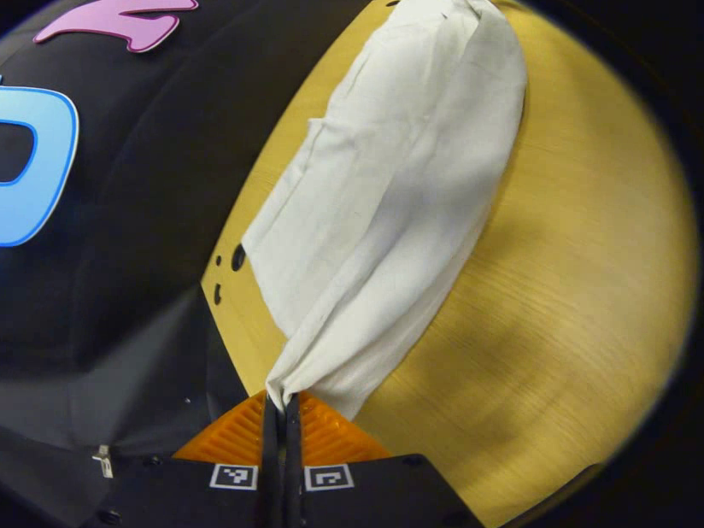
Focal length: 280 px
Q1. Give me the range from the camera to the spot at pixel x=280, y=328. Tell me briefly.
A1. 32.9 cm, roughly.

Q2. Give me the range from the camera to the booth wall at x=124, y=215. Tell me briefly.
A2. 32.7 cm, roughly.

Q3. Give me the range from the camera to the spot at pixel x=266, y=144. Tell me briefly.
A3. 50.0 cm, roughly.

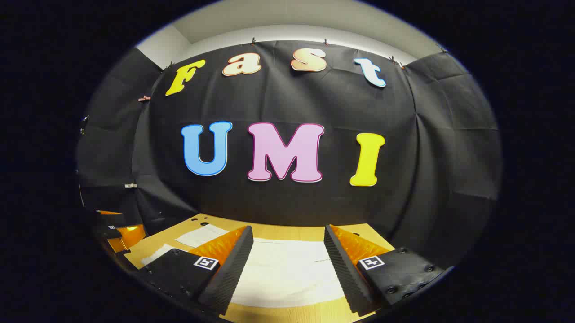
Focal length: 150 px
Q4. Give me the range from the camera to the spot at pixel x=354, y=120. Tell me briefly.
A4. 61.6 cm, roughly.

Q5. Give me the range from the camera to the white cloth at x=287, y=269. Tell me briefly.
A5. 37.1 cm, roughly.

Q6. Give me the range from the camera to the spot at pixel x=321, y=100. Tell me briefly.
A6. 61.0 cm, roughly.

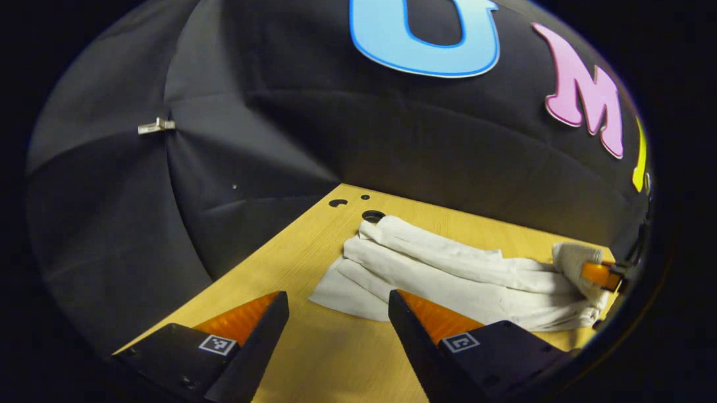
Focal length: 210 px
Q7. Give me the range from the camera to the white trousers at x=455, y=275. Tell me briefly.
A7. 30.6 cm, roughly.

Q8. Give me the range from the camera to the spot at pixel x=239, y=287. Tell me briefly.
A8. 22.9 cm, roughly.

Q9. Give me the range from the camera to the spot at pixel x=404, y=297. Tell me briefly.
A9. 13.1 cm, roughly.

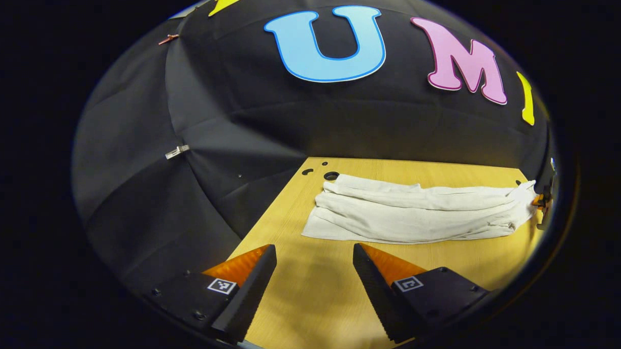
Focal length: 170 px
Q10. Give me the range from the camera to the bare wooden worktop at x=313, y=293. Tell me briefly.
A10. 21.5 cm, roughly.

Q11. Give me the range from the camera to the spot at pixel x=305, y=186. Tell me briefly.
A11. 52.3 cm, roughly.

Q12. Give me the range from the camera to the spot at pixel x=197, y=230. Tell me briefly.
A12. 54.7 cm, roughly.

